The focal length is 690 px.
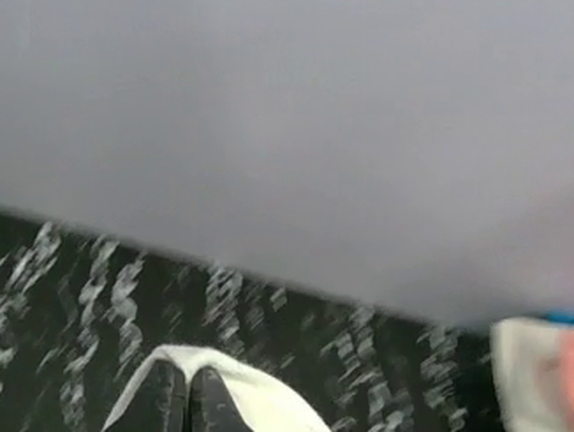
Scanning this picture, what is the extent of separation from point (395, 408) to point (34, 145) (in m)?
0.559

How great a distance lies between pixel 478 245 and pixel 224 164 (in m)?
0.367

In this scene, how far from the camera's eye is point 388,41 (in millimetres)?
708

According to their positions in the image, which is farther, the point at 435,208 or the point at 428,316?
the point at 428,316

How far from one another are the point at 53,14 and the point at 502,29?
431 mm

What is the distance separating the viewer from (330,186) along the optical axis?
2.763 ft

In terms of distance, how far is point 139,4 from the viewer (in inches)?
25.64

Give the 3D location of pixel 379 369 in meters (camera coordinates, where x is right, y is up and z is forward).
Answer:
(0.124, -0.208, 0.936)

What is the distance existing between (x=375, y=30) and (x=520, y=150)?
0.245 m

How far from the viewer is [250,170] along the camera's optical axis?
81.5cm

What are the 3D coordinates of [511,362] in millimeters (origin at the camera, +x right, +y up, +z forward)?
(297, -196, 940)

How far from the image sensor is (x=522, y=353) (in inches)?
37.06

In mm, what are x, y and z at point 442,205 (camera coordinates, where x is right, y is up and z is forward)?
(190, 11, 884)

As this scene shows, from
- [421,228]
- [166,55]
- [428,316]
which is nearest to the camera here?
[166,55]

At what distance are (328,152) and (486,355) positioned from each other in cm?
45.9

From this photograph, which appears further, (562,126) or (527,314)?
(527,314)

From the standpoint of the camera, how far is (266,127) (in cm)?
77.1

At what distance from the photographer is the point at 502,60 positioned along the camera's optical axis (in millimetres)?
737

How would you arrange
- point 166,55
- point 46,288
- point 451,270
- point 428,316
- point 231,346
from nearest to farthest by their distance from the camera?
1. point 166,55
2. point 46,288
3. point 231,346
4. point 451,270
5. point 428,316

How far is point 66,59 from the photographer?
0.684 meters

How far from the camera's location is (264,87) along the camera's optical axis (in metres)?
0.732

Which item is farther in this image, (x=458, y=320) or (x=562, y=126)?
(x=458, y=320)

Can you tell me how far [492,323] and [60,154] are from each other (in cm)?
68.8
